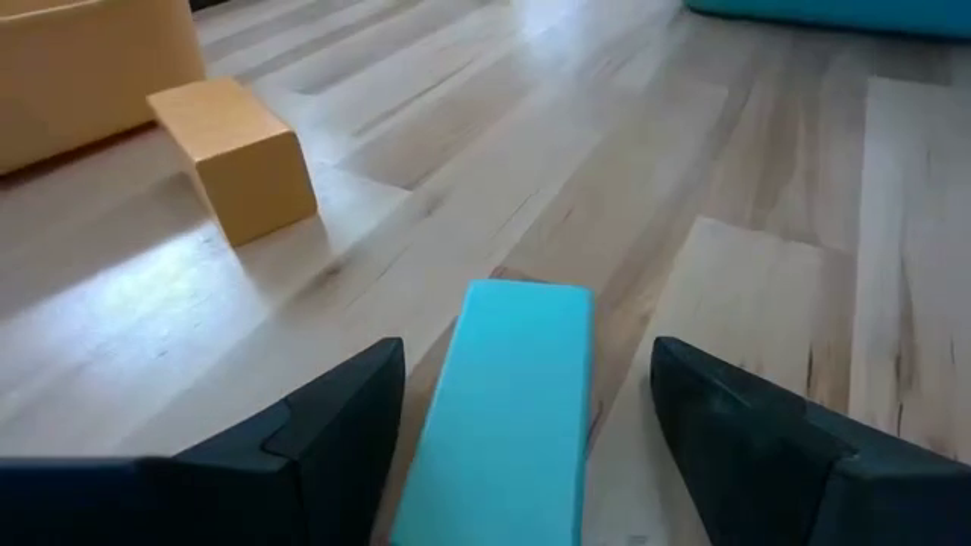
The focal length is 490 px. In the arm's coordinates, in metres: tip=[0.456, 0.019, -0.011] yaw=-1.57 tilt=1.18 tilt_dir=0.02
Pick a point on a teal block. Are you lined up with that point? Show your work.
Teal block: at (509, 401)
Where the gripper would land, going straight down: (534, 363)
Gap right in the image: about -0.006 m
Gap up in the image: about -0.016 m
Image right, in the arm's axes = (cos(yaw), sin(yaw)) = (cos(-1.57), sin(-1.57)) = (0.001, -1.000)
Image up, in the arm's axes = (-sin(yaw), cos(yaw)) = (1.000, 0.001)
Move = gap right * image right + gap up * image up = -0.006 * (0.001, -1.000) + (-0.016) * (1.000, 0.001) = (-0.016, 0.006) m
Target = tip + move = (0.456, 0.019) + (-0.016, 0.006) = (0.440, 0.025) m
Length of the move = sqrt((-0.016)^2 + 0.006^2) = 0.017 m
Lined up (within 0.02 m)? 0.017 < 0.02, so yes
